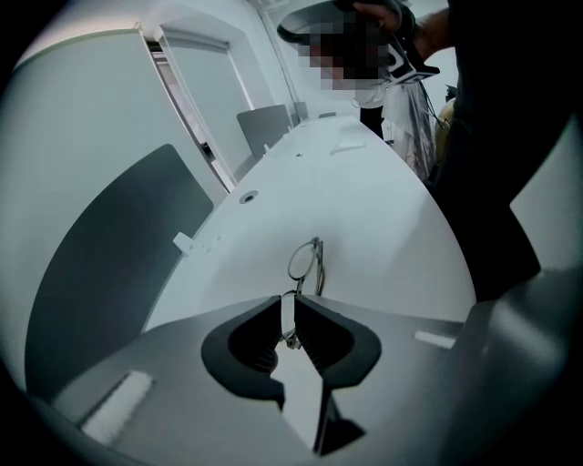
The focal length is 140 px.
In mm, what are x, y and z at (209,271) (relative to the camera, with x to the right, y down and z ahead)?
(-175, 89, 272)

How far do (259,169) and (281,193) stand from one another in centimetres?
28.5

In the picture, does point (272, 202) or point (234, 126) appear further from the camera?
point (234, 126)

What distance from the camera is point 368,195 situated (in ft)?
0.913

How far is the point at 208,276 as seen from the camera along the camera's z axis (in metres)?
0.264

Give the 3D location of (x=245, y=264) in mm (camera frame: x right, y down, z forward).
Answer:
(-86, 64, 256)

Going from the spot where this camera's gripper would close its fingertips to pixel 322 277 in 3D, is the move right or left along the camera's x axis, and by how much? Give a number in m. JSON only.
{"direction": "right", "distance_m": 0.041}

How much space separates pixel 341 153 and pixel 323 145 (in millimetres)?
160

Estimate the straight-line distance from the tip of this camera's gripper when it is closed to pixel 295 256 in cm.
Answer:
12.6

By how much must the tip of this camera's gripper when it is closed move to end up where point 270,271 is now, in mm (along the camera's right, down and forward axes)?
(-42, 16, 120)

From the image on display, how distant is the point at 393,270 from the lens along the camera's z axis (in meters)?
0.166

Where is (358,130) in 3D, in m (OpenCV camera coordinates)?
(0.391, -0.576, 0.633)

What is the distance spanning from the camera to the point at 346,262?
199mm

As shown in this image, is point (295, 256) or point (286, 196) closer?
point (295, 256)

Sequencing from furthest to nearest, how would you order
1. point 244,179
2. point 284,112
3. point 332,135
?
point 284,112, point 332,135, point 244,179

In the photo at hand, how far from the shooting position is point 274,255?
25.0cm

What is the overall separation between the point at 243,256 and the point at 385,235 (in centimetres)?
26.8

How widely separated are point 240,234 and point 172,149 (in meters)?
0.305

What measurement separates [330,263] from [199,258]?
0.308 m

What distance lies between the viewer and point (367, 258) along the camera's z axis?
191 millimetres

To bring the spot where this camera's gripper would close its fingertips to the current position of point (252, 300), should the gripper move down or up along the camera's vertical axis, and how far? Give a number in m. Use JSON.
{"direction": "down", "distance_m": 0.057}

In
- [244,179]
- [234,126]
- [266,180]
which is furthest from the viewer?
[234,126]

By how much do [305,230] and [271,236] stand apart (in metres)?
0.074

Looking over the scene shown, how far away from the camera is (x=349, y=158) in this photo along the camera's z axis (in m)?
0.419

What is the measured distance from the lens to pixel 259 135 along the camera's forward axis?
64.1 centimetres

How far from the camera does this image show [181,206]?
318mm

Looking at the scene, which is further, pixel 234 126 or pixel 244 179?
pixel 234 126
